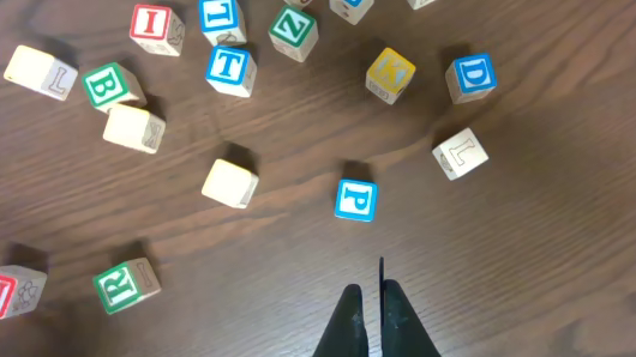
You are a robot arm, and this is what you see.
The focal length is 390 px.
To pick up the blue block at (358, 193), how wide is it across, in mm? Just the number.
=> 30
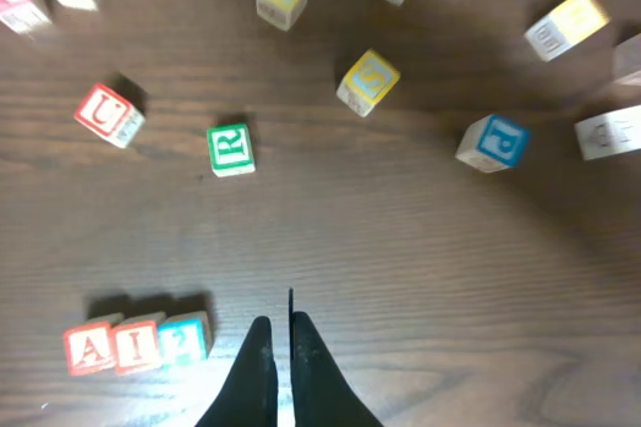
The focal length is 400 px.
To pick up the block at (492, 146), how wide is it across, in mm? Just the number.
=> 41
